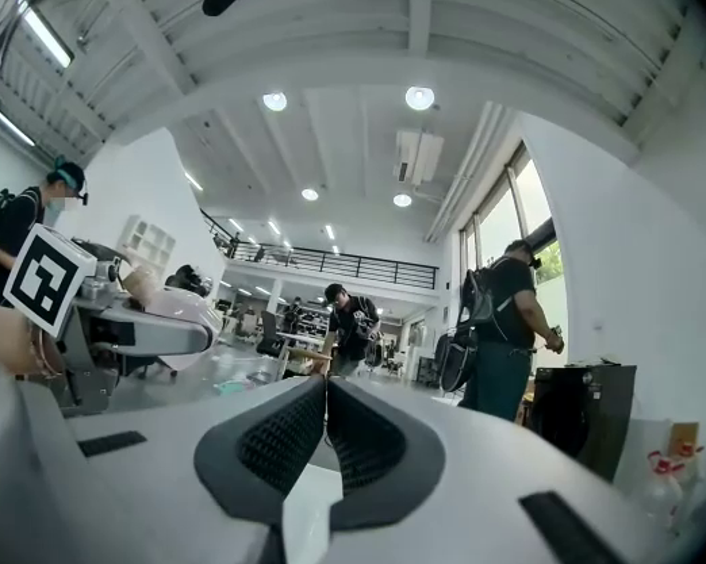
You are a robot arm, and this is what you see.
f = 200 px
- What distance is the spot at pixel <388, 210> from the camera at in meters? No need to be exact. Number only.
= 7.4
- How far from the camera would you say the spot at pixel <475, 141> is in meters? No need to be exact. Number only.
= 3.4
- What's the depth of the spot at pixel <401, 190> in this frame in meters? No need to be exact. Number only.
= 6.4
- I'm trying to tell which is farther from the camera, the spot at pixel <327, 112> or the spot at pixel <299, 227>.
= spot at pixel <299, 227>
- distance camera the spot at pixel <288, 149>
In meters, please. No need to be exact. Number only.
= 5.3
